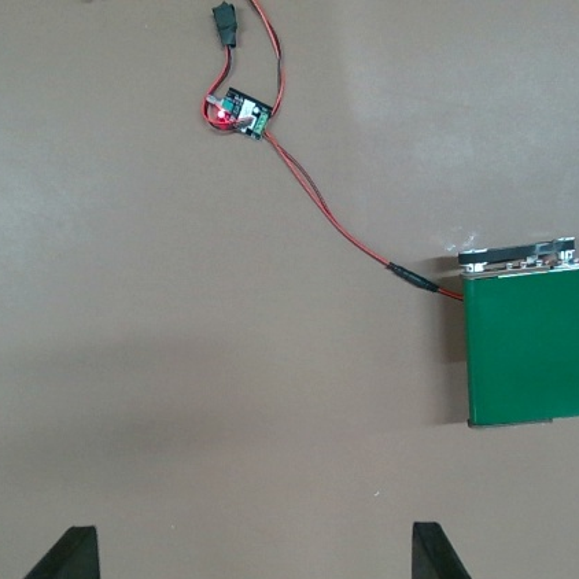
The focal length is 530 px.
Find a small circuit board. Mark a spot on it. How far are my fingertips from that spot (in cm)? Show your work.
Where the fingertips would meet: pixel (258, 536), depth ≈ 16.4 cm
Small circuit board: pixel (243, 109), depth ≈ 53.6 cm
Ahead = object depth - fingertip depth = 53.6 - 16.4 = 37.2 cm
Right of the fingertips ≈ -3.9 cm
Down from the fingertips ≈ -29.1 cm
Total distance = sqrt(ahead^2 + right^2 + down^2) = sqrt(37.2^2 + (-3.9)^2 + (-29.1)^2) = 47.4 cm
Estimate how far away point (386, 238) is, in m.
0.57
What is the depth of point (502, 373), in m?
0.52
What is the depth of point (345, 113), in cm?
54.4
